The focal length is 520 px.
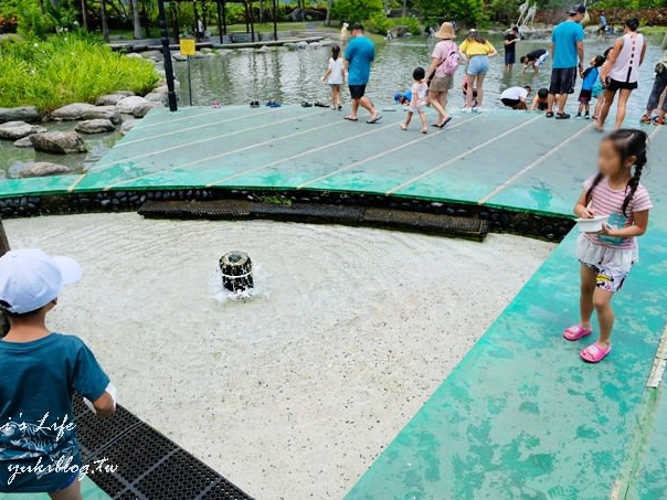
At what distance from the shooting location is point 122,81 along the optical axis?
14.6 meters

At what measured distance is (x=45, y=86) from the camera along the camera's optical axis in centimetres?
1258

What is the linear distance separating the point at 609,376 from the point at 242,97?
13915 millimetres

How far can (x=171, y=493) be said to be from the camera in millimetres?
2737

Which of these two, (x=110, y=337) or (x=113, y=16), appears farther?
(x=113, y=16)

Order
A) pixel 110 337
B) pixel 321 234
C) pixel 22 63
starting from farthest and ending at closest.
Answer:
pixel 22 63 → pixel 321 234 → pixel 110 337

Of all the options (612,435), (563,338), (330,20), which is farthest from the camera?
(330,20)

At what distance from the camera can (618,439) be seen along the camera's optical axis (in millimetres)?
2624

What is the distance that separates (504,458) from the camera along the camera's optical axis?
256 cm

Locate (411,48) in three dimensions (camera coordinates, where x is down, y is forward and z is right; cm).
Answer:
(-1175, 3045, 451)

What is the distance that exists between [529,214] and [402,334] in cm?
231

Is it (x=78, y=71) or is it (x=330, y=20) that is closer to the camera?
(x=78, y=71)

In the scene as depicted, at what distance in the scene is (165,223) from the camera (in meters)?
6.33

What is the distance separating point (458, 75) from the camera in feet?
60.3

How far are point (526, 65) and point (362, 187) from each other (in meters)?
15.1

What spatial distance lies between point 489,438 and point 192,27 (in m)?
36.8

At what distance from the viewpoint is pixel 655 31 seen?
36173 mm

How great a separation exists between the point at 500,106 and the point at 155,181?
9.25 m

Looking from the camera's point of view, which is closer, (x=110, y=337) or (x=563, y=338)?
(x=563, y=338)

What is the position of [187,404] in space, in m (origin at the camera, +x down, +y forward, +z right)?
(1.07, 3.56, -1.01)

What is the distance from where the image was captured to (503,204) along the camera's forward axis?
567cm

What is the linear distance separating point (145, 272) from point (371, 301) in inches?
91.5

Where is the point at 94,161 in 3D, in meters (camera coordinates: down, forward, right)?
(-1.57, 9.14, -4.25)
